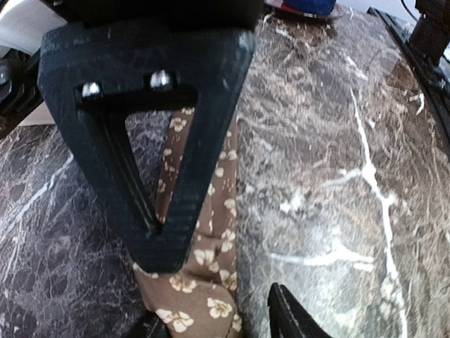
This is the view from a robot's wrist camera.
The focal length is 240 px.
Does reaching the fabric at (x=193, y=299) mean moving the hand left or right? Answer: left
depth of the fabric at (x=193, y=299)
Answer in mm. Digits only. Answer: 75
